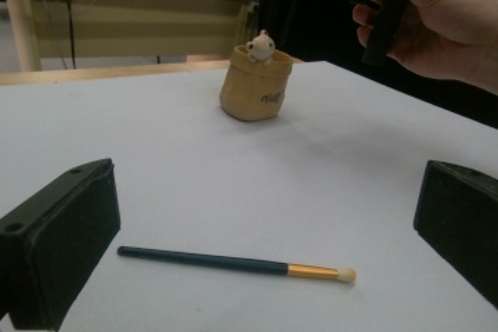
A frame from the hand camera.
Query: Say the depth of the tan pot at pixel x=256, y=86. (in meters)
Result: approx. 0.354 meters
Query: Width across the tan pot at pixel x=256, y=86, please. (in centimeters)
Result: approx. 7.6 centimeters
